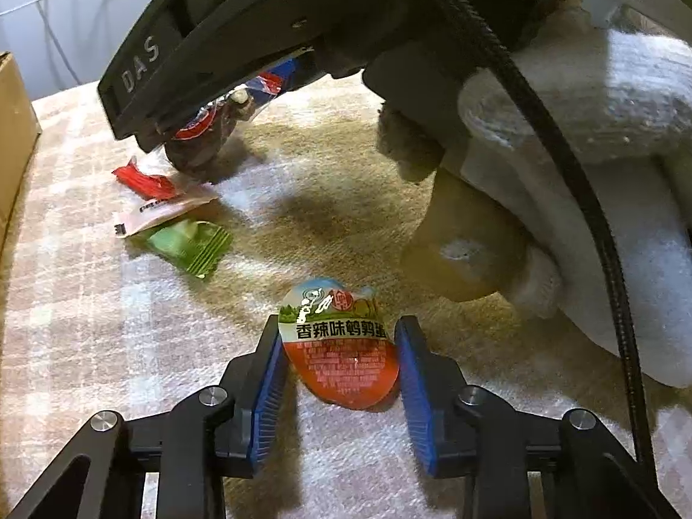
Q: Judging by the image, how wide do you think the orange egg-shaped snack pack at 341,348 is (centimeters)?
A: 3.1 centimeters
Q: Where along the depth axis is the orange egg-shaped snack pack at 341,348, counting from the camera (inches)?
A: Looks like 4.2 inches.
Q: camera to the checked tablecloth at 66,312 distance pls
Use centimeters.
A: Estimated at 11.9 centimeters.
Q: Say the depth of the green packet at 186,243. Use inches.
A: The green packet at 186,243 sits about 5.6 inches away.
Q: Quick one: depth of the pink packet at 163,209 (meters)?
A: About 0.148 meters from the camera.
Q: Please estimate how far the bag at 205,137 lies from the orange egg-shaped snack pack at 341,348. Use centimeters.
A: It's about 11.3 centimeters.
